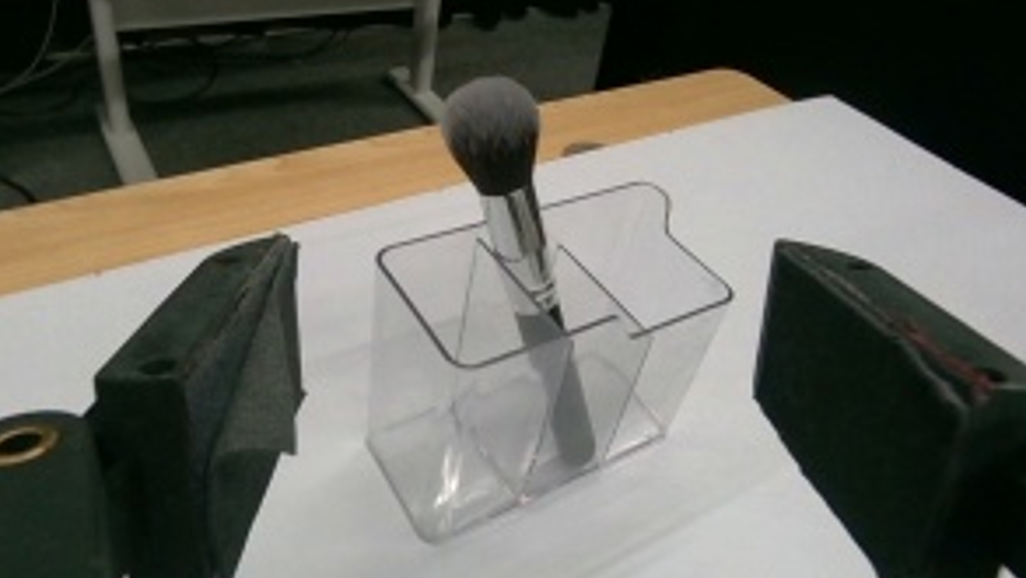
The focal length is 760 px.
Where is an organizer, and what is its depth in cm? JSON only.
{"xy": [513, 401], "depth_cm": 25.0}
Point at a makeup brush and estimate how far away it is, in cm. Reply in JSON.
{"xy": [488, 124], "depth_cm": 24.4}
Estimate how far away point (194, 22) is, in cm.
161.5
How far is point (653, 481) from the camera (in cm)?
32.5
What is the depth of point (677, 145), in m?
0.554
